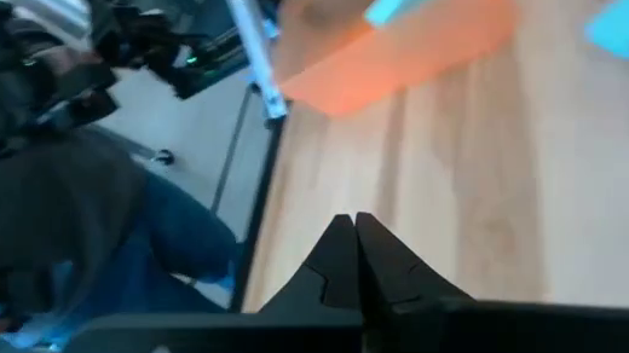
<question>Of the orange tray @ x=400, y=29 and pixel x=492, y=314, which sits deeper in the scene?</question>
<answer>I'd go with the orange tray @ x=400, y=29.</answer>
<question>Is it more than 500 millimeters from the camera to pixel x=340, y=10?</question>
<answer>no</answer>
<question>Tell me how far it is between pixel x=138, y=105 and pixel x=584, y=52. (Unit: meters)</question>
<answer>That's roughly 4.391 meters.</answer>
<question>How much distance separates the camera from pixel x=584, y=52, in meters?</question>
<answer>It's 0.230 meters away.</answer>
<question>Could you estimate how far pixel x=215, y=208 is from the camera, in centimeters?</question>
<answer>Roughly 227.5 centimeters from the viewpoint.</answer>
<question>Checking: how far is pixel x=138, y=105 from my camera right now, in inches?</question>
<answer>That's 160.4 inches.</answer>
